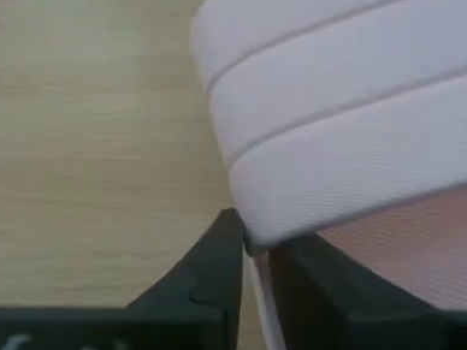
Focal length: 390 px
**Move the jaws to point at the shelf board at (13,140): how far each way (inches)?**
Left: 4.0 inches, up: 0.4 inches

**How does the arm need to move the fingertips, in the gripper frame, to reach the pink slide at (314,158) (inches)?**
Right: 0.5 inches, up: 1.1 inches, back: 0.2 inches

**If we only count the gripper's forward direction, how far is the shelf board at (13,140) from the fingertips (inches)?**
Roughly 3.0 inches

